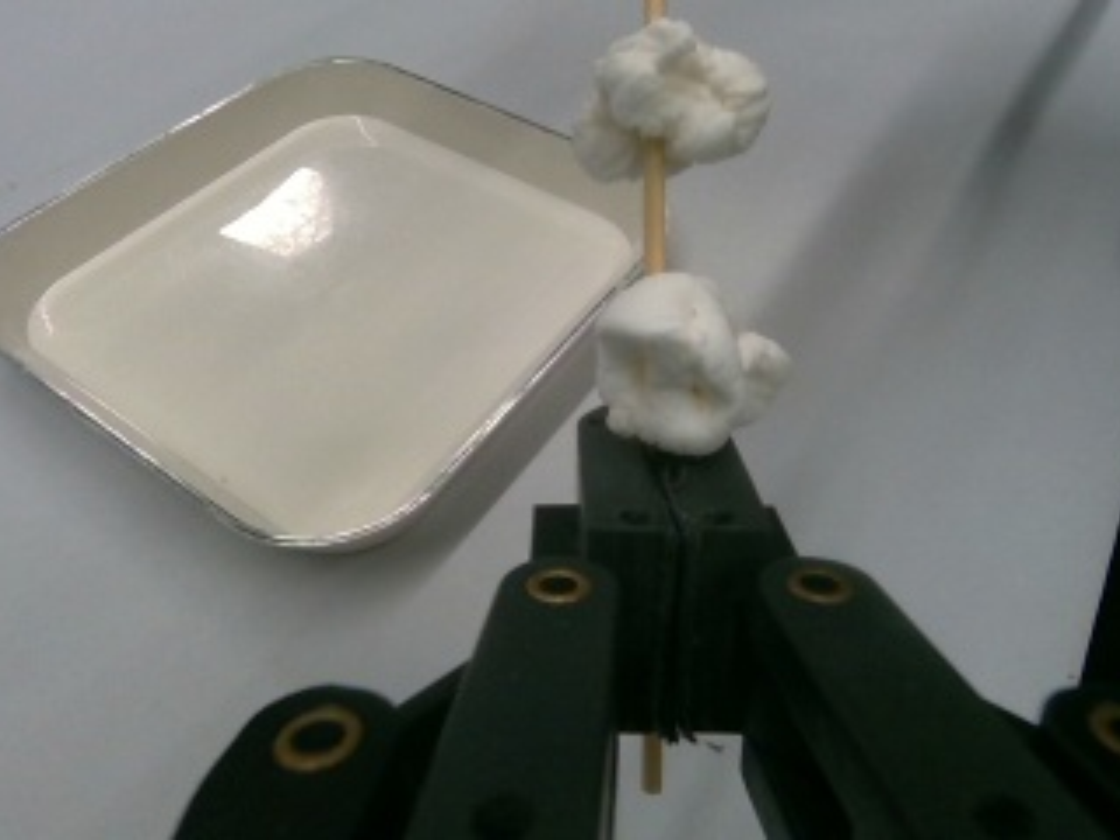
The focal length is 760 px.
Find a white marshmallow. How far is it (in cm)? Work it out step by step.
Location: (694, 376)
Endpoints: (611, 307), (735, 425)
Span in the image = √((735 − 611)² + (425 − 307)²) = 171 px
Actual span ≈ 2.2 cm
Depth = focal length × actual span / span in the image = 760 × 2.2 / 171 = 9.8 cm
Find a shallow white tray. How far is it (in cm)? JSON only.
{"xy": [295, 299], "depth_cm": 21.5}
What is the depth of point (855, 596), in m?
0.070
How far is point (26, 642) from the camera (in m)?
0.158
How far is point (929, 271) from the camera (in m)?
0.230
